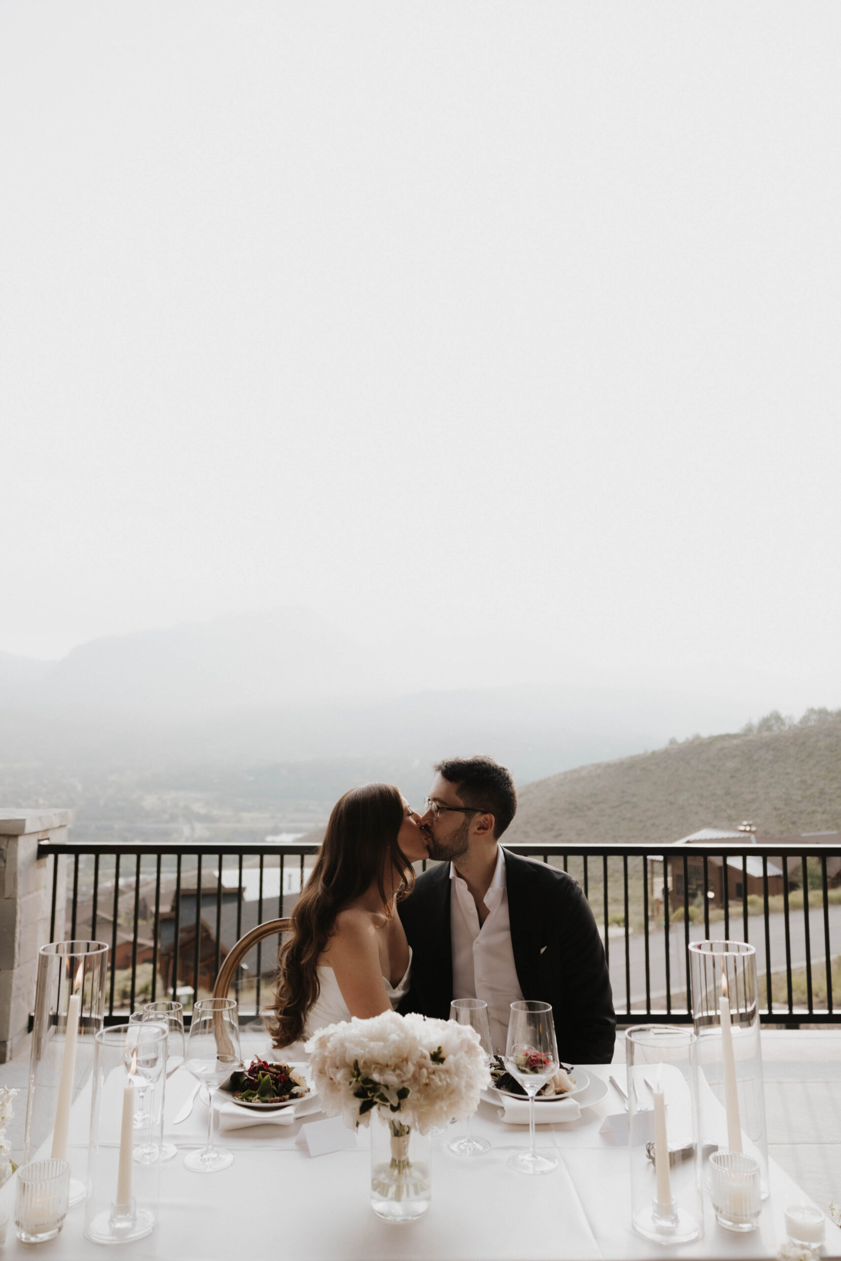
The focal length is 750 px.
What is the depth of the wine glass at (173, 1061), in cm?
129.8
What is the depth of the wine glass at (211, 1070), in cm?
121.2
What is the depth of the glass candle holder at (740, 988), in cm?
103.8
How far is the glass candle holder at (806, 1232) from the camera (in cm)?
95.8
